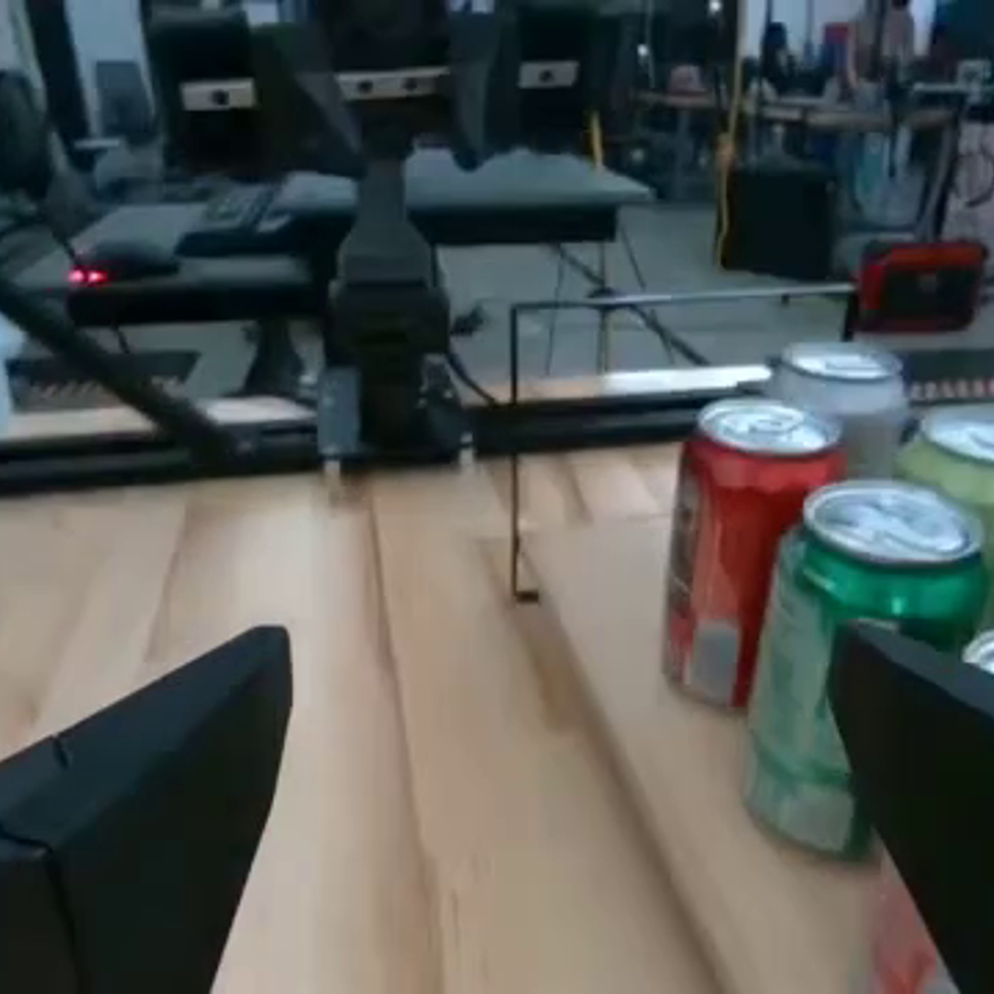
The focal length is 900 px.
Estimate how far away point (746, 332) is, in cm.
369.1
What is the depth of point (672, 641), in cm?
39.1
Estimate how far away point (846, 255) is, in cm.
452.4
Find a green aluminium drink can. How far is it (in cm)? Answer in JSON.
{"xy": [876, 561], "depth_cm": 26.3}
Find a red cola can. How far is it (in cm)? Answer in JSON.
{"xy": [760, 456], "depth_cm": 33.4}
